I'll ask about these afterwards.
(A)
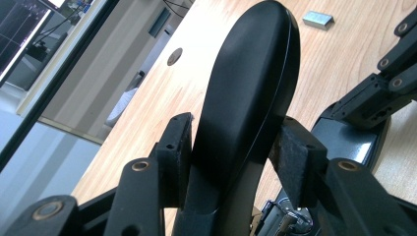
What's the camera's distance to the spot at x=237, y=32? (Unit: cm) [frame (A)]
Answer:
About 7.9 cm
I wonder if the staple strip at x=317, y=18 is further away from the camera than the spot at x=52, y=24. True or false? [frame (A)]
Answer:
False
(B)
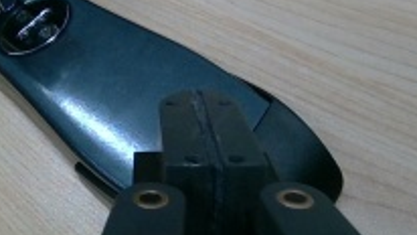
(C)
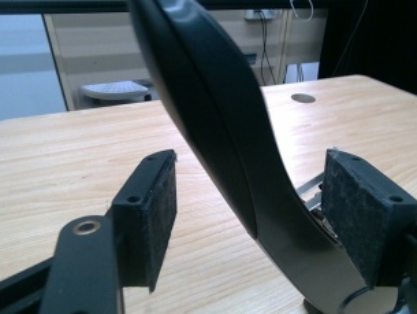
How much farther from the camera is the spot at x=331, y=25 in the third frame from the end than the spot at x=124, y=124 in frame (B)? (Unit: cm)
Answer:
11.8 cm
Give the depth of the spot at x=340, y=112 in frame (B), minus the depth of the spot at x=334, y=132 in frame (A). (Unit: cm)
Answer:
-3.7 cm
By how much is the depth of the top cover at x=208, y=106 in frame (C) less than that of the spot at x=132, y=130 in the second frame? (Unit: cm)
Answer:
5.5 cm
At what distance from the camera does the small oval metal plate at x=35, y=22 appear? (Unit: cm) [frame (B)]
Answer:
About 14.6 cm
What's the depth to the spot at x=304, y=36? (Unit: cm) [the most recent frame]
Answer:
About 168.1 cm
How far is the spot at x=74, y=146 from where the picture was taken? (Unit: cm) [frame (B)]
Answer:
About 12.3 cm
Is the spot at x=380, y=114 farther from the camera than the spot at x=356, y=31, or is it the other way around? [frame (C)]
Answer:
The spot at x=356, y=31
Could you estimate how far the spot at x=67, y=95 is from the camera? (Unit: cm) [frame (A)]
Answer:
About 125.4 cm
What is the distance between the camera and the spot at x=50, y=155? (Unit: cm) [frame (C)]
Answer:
About 40.8 cm
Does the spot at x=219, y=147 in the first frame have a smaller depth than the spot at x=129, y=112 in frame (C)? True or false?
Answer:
True
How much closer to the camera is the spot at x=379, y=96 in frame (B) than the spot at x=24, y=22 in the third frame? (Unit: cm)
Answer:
103.0 cm
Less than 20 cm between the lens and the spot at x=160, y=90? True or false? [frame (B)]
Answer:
True
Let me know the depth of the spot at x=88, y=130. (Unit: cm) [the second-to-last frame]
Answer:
About 12.4 cm
